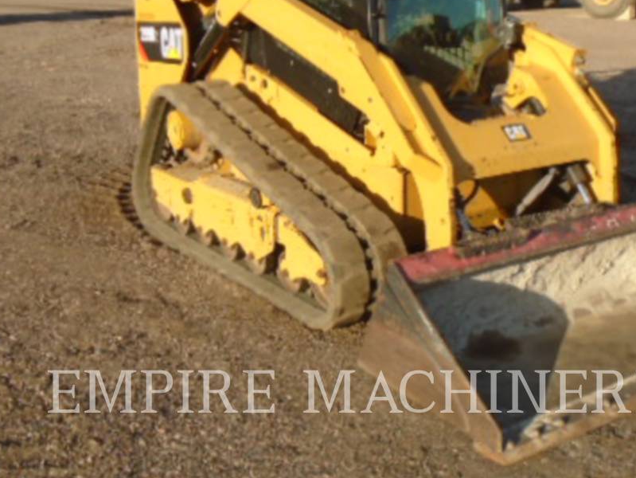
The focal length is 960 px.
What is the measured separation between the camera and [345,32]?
4.38 metres

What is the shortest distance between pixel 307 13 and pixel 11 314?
2.02 m

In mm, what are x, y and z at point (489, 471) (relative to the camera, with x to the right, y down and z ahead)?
(586, 787, 3322)

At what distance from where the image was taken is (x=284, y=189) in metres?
4.51

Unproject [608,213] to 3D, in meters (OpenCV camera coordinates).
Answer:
(1.32, -0.12, 4.33)

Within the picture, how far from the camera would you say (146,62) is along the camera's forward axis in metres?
6.10

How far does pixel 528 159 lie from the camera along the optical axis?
14.5 feet

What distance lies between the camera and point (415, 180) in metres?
4.20

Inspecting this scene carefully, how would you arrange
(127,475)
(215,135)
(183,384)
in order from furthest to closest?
(215,135), (183,384), (127,475)

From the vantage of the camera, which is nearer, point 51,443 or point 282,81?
point 51,443

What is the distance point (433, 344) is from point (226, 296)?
5.46 ft

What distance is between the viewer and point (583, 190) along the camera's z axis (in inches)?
184

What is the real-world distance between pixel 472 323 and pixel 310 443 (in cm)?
91

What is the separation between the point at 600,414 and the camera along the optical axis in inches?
139

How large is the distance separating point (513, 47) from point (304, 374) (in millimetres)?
2203

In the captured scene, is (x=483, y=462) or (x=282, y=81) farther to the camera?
(x=282, y=81)

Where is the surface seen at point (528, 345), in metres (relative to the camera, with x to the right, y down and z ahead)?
(0.88, 0.44, 4.06)

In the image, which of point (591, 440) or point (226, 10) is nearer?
point (591, 440)

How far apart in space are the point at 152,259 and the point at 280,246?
102 centimetres

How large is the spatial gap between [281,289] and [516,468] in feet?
5.60

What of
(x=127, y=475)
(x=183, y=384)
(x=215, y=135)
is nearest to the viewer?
(x=127, y=475)

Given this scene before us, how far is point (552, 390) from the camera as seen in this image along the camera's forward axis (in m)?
3.69

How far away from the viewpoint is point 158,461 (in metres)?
3.41
